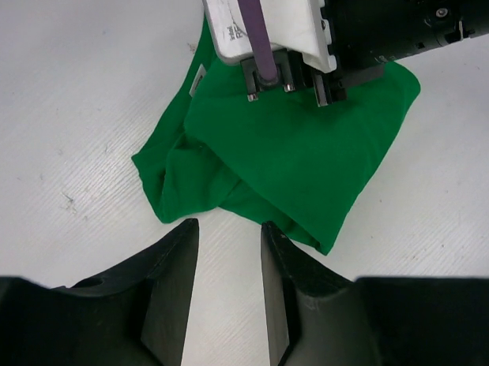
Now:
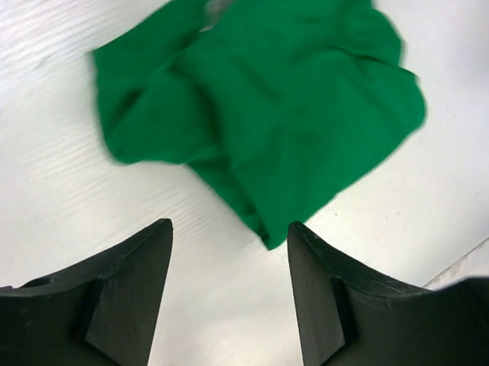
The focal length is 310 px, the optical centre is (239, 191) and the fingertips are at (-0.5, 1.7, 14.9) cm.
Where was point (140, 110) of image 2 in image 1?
[168, 181]
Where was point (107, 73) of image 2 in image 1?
[143, 168]
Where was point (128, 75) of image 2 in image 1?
[157, 163]
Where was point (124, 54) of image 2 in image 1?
[151, 150]
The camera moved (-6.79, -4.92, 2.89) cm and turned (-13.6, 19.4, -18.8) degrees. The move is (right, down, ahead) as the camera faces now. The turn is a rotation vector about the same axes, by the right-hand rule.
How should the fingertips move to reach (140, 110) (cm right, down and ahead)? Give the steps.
Same point in image 1: (168, 181)
Lens distortion: small
With the camera's turn undone = (168, 181) rotated by (13.6, -19.4, 18.8) degrees = (60, 51)
Shift in x = 60 - 140 = -80 px
Pixels from centre = 60 - 239 = -179 px
Depth = (focal length × move right - pixels from centre × move ahead) / shift = (310 × (-6.79) - (-179) × 2.89) / (-80) = (-2104.9 - (-517.31)) / (-80) = -1587.59 / (-80) = 19.8 cm
Right of the camera = (x - centre x) × depth / focal length = (140 - 239) × 19.8 / 310 = -6.3 cm
Down from the camera = (y - centre y) × depth / focal length = (110 - 191) × 19.8 / 310 = -5.2 cm
From the fingertips = (right, down, depth) - fingertips = (-6.3, -5.2, 19.8) - (-0.5, 1.7, 14.9) = (-5.8, -6.9, 4.9) cm
Between the fingers? no
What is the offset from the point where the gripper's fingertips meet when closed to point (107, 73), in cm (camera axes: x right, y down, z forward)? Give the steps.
Same point in image 1: (143, 168)
Lens distortion: small
With the camera's turn undone = (143, 168) rotated by (13.6, -19.4, 18.8) degrees = (30, 21)
Shift in x = 30 - 107 = -77 px
Pixels from centre = 30 - 239 = -209 px
Depth = (focal length × move right - pixels from centre × move ahead) / shift = (310 × (-6.79) - (-209) × 2.89) / (-77) = (-2104.9 - (-604.01)) / (-77) = -1500.89 / (-77) = 19.5 cm
Right of the camera = (x - centre x) × depth / focal length = (107 - 239) × 19.5 / 310 = -8.3 cm
Down from the camera = (y - centre y) × depth / focal length = (73 - 191) × 19.5 / 310 = -7.4 cm
From the fingertips = (right, down, depth) - fingertips = (-8.3, -7.4, 19.5) - (-0.5, 1.7, 14.9) = (-7.8, -9.1, 4.6) cm
Between the fingers? no
